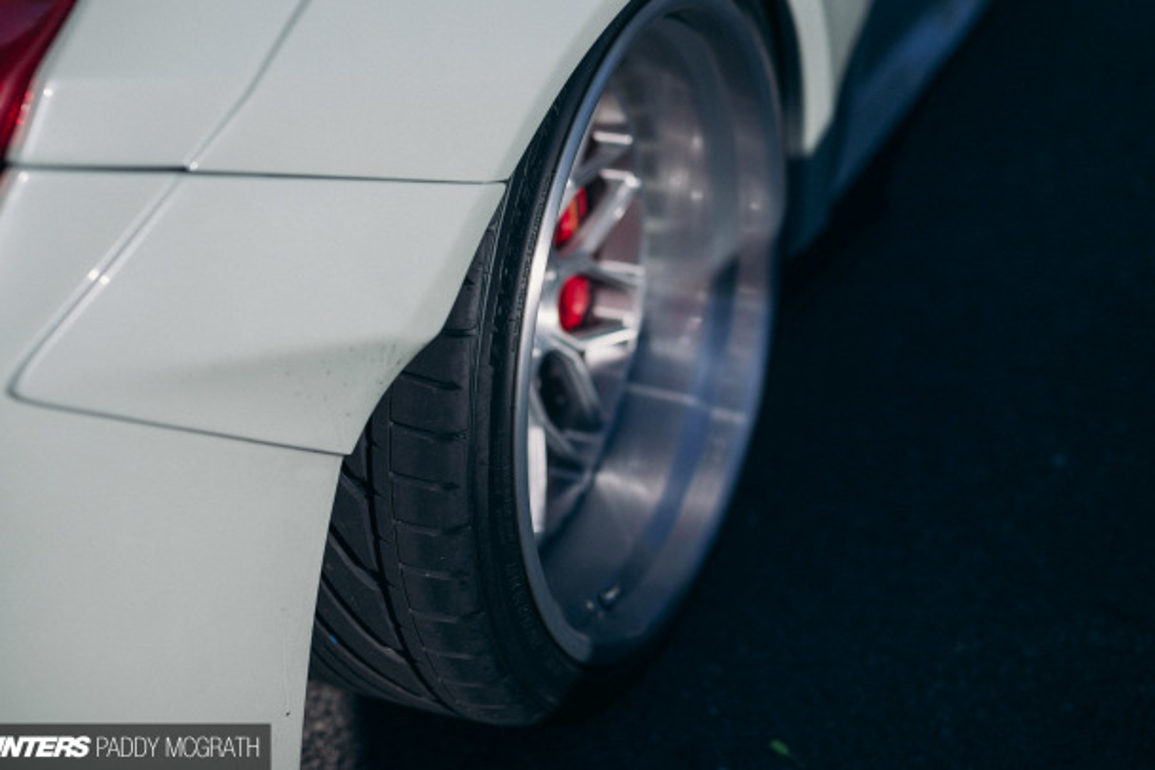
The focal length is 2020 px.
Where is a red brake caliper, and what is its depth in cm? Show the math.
Position in the image: (574, 284)
Endpoints: (574, 329), (576, 192)
Size in the image = √((576 - 574)² + (329 - 192)²) = 137 px
Real size ≈ 11.6 cm
Depth = focal length · real size / size in the image = 2020 · 11.6 / 137 = 171.0 cm
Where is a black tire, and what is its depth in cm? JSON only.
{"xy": [466, 404], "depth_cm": 128.4}
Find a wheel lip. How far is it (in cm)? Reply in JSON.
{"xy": [536, 286], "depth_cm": 131.0}
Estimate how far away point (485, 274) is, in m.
1.279
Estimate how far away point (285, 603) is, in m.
1.235
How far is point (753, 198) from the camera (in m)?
1.654
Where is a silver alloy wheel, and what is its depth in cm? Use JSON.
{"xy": [650, 320], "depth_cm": 174.6}
